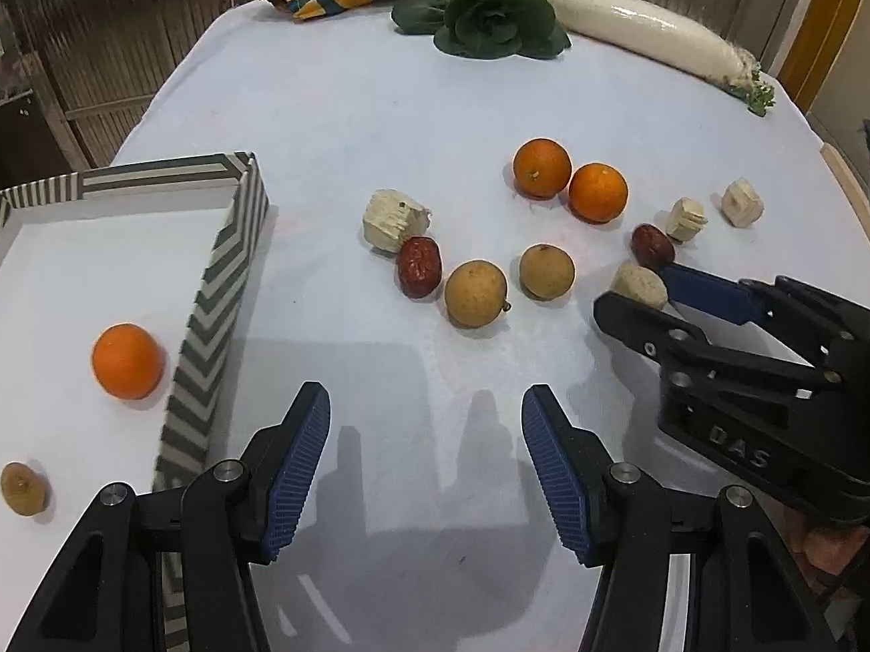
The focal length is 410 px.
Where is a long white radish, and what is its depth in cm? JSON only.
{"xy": [649, 30], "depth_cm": 34.3}
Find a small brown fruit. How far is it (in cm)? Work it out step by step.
Location: (546, 267)
Edges: (519, 271), (574, 271)
Span in the image = 574 − 519 = 55 px
Actual span ≈ 2.5 cm
Depth = focal length × actual span / span in the image = 410 × 2.5 / 55 = 18.6 cm
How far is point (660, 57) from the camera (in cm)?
36.8
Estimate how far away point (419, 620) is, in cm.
10.9
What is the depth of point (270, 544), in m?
0.07
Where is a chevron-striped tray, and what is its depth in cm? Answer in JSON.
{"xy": [71, 255], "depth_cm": 18.2}
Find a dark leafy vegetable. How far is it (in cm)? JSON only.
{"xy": [475, 21], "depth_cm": 31.9}
